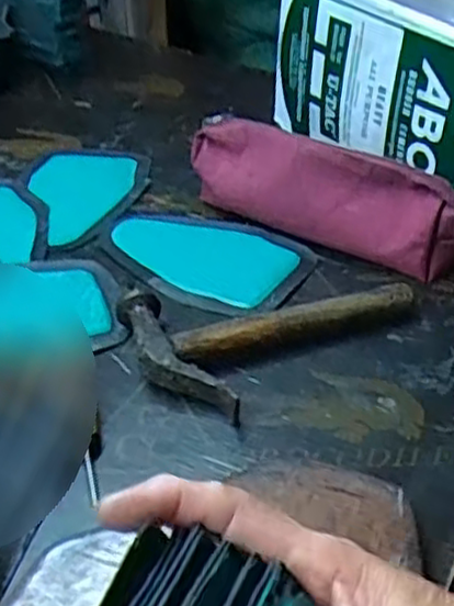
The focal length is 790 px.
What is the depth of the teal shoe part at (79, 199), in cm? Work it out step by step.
Opposite edges: (23, 181), (149, 181)
Physical span ≈ 10.7 cm
Span in the image = 149 − 23 = 126 px
Depth = focal length × physical span ÷ span in the image = 790 × 10.7 ÷ 126 = 67.1 cm
